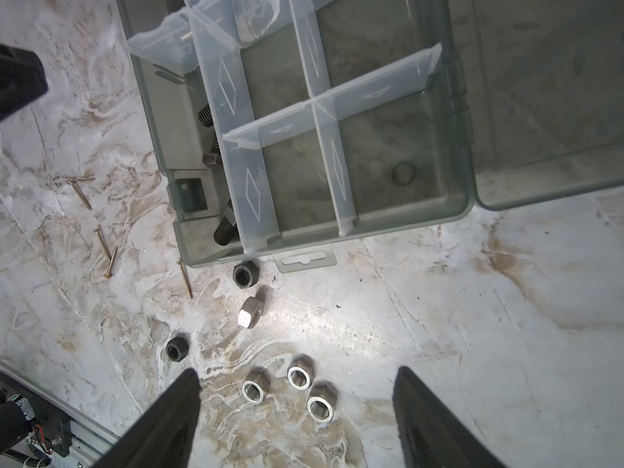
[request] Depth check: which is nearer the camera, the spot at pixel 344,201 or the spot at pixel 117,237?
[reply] The spot at pixel 344,201.
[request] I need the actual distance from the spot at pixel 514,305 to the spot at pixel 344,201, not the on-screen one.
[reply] About 13.1cm.
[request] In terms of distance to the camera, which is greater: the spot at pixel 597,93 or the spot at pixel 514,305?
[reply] The spot at pixel 514,305.
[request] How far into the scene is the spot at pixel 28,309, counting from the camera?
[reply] About 37.2cm.
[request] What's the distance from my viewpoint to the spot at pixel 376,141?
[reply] About 18.9cm.
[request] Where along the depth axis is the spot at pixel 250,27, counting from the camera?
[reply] About 18.3cm.
